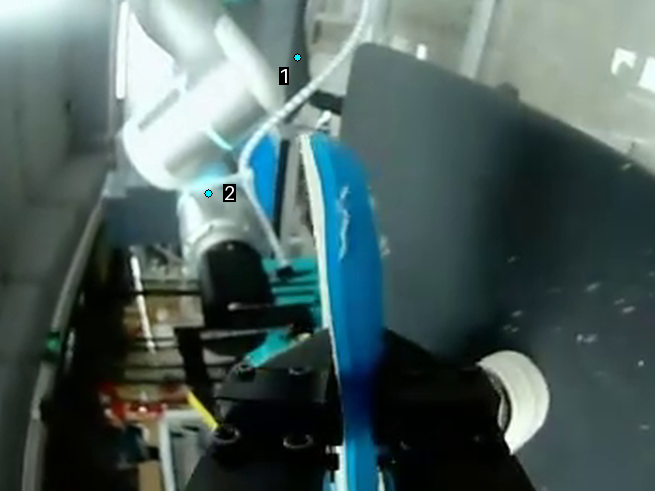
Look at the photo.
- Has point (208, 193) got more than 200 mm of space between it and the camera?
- yes
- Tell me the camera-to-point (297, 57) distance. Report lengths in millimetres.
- Its depth is about 1110 mm.
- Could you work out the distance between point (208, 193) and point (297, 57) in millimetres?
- 851 mm
